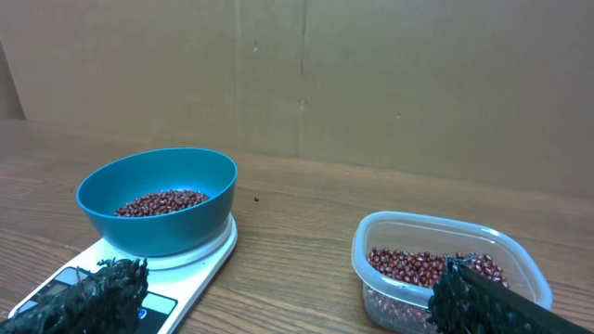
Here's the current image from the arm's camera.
forward reach from fingertips to the small white square kitchen scale @ (182, 273):
16 centimeters.
the large round bright blue bowl @ (178, 168) offset from the gripper tips along pointing direction:
30 centimeters.
the small white square kitchen scale @ (182, 273) left-right relation to gripper:
Left.
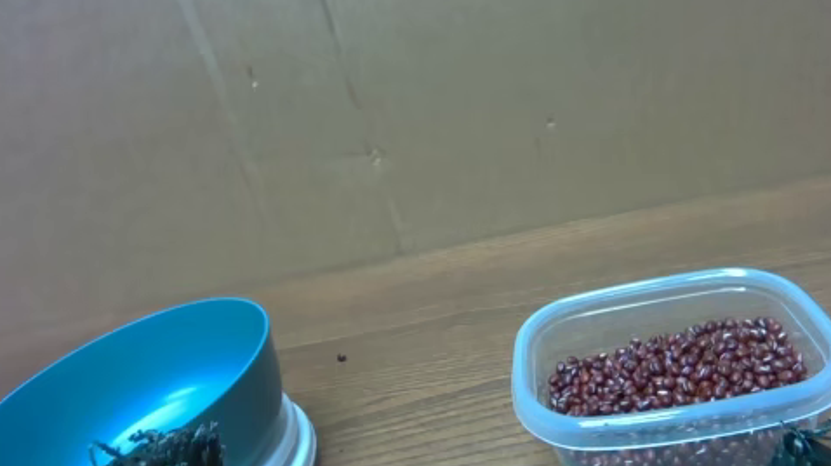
forward reach from fingertips to the bowl @ (670, 454):
12 centimeters.
the bowl @ (670, 454) left-right relation to gripper:
Right.
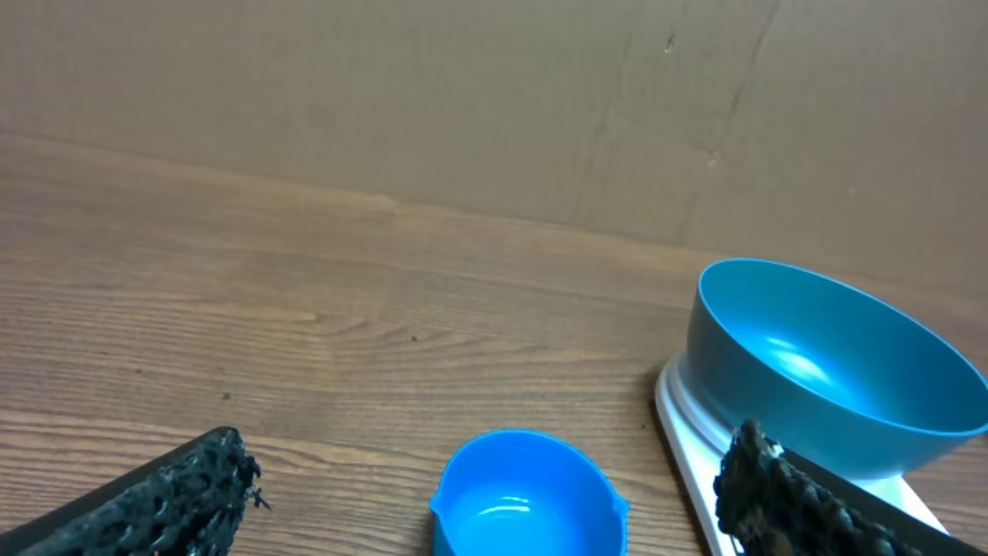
forward reach from fingertips to the bowl @ (811, 360):
24 centimeters.
the scale @ (698, 434) left-right relation to gripper:
Right.
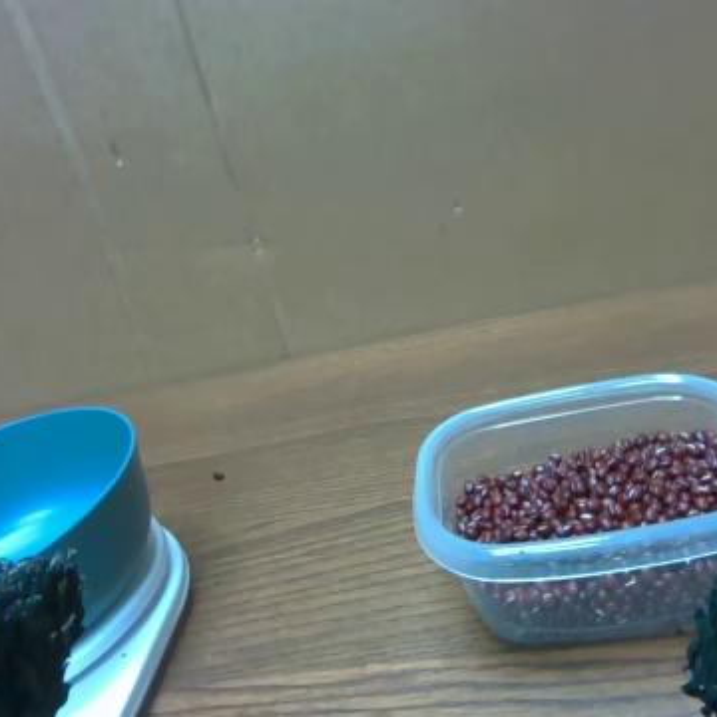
forward reach from fingertips to the bowl @ (598, 586):
12 centimeters.
the bowl @ (598, 586) left-right relation to gripper:
Right.
